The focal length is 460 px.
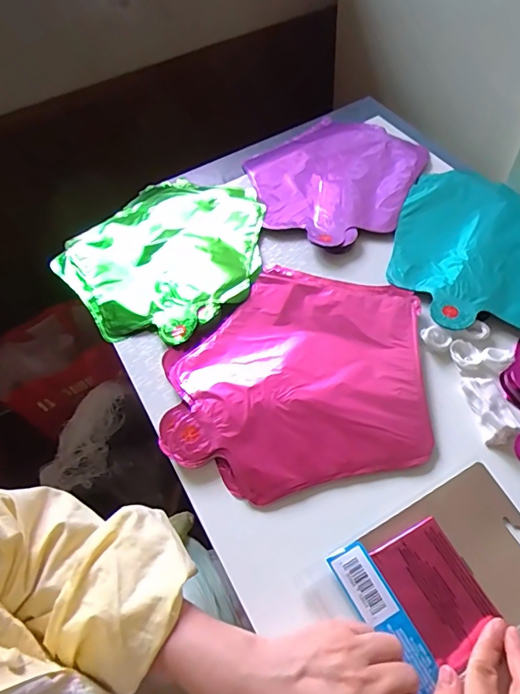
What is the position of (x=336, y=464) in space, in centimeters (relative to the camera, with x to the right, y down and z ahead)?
(6.6, 10.2, 39.8)

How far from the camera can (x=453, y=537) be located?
0.360 m

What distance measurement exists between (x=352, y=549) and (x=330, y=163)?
0.500 meters

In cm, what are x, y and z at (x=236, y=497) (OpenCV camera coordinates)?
(-2.1, 13.1, 40.0)

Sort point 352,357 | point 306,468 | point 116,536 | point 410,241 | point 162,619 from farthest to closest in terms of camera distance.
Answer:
point 410,241
point 352,357
point 306,468
point 116,536
point 162,619

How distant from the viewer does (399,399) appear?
42.1cm

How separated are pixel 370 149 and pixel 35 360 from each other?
827mm

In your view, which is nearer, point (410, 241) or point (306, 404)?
point (306, 404)

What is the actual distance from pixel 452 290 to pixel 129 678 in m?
0.439

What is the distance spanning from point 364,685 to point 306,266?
0.398 meters

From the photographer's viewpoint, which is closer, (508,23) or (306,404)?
(306,404)

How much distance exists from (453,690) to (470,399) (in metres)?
0.224

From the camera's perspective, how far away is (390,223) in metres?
0.556

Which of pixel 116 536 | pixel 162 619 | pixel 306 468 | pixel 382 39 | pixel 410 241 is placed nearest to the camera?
pixel 162 619

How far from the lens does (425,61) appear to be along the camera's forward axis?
112.0 cm

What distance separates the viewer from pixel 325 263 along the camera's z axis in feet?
1.769

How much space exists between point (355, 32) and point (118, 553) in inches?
41.80

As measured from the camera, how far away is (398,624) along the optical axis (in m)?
0.327

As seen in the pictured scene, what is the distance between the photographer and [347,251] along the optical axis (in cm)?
54.2

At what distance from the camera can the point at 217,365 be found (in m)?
0.457

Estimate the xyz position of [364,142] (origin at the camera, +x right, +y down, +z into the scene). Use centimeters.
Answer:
(15.1, -29.3, 65.9)

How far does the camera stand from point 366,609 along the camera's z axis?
0.334m

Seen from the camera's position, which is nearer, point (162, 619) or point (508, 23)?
point (162, 619)
